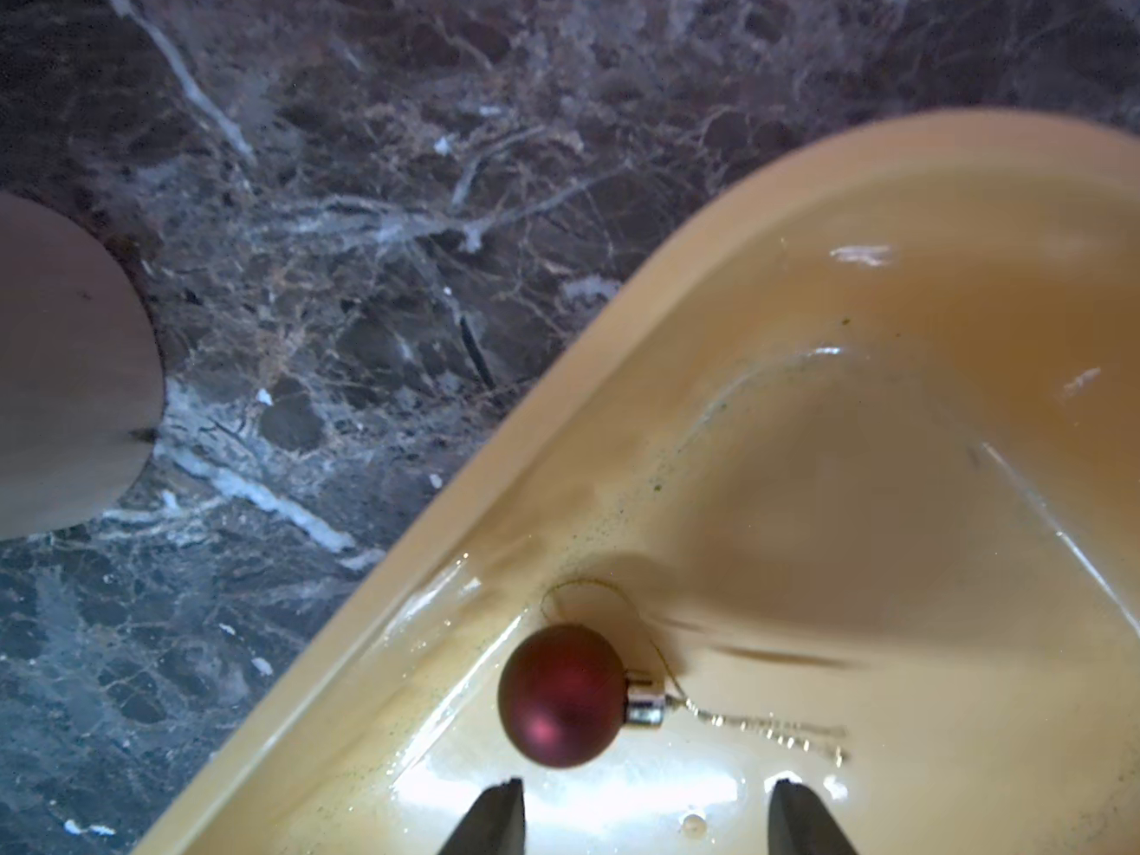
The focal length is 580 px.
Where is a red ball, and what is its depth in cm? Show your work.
Location: (566, 676)
Edge pixels: (498, 696), (625, 696)
Span in pixels = 625 − 498 = 127 px
Physical span ≈ 2.7 cm
Depth = focal length × physical span / span in pixels = 580 × 2.7 / 127 = 12.3 cm
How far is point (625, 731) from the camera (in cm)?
14.1
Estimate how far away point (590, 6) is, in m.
0.126
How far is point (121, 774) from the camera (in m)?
0.157
